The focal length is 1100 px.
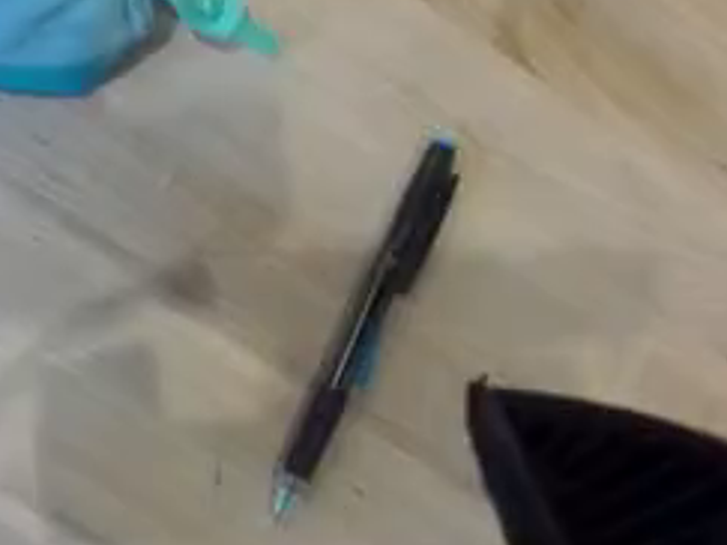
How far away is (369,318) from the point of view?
0.390 metres

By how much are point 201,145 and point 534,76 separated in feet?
0.395

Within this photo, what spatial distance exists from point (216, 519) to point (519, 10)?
0.692 feet

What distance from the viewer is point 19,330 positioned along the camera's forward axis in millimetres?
374

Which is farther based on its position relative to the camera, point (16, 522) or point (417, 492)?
point (417, 492)

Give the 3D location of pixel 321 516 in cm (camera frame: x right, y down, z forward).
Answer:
(-1.6, 8.9, 39.6)

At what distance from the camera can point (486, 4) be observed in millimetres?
400

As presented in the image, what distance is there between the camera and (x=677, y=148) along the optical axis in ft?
1.357

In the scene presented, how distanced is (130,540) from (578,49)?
0.238 metres

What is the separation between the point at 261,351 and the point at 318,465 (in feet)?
0.152

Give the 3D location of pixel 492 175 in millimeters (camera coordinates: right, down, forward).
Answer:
(44, -34, 402)

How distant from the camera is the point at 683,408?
1.369 ft

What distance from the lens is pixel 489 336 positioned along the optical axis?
1.324 ft

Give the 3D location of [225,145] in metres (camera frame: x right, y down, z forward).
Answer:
(-0.049, -0.045, 0.385)

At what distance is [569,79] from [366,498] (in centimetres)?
16.7

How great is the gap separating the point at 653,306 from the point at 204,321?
0.533 ft

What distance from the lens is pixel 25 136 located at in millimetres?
372

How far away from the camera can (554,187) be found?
0.406m

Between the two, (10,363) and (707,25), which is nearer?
(10,363)

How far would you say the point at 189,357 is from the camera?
0.385 m

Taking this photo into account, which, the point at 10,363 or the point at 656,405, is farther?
the point at 656,405
